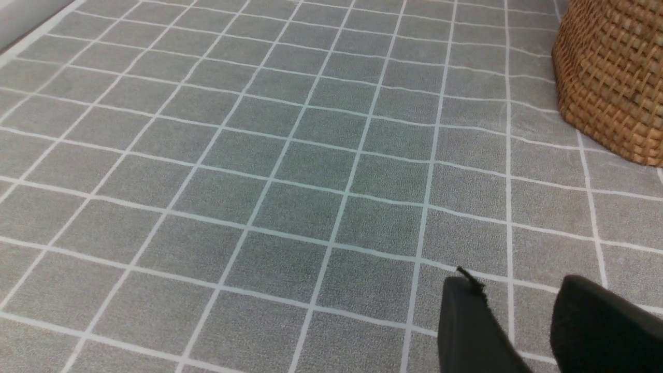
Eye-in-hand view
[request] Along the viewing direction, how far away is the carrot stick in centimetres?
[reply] This image doesn't seem to have a carrot stick in it.
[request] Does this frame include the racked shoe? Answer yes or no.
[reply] no
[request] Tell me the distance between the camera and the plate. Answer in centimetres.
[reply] This photo doesn't show any plate.
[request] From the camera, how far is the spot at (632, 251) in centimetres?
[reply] roughly 26.0 cm
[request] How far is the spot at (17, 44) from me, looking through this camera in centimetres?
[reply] roughly 39.4 cm
